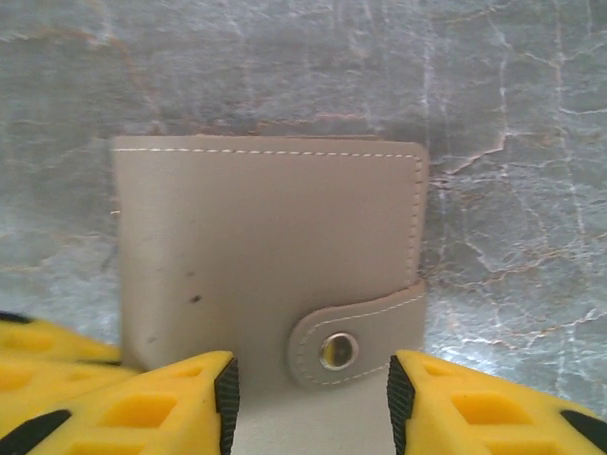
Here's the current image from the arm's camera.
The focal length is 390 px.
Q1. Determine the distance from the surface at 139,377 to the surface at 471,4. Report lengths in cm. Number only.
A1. 12.6

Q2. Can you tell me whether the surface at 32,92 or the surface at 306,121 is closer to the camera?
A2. surface at 306,121

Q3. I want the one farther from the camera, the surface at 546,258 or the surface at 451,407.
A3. surface at 546,258

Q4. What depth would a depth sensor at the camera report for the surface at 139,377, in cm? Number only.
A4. 7.6

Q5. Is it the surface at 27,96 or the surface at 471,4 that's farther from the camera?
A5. surface at 27,96

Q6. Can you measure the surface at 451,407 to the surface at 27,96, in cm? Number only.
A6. 18.2

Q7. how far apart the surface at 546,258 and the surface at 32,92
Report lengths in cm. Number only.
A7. 19.4

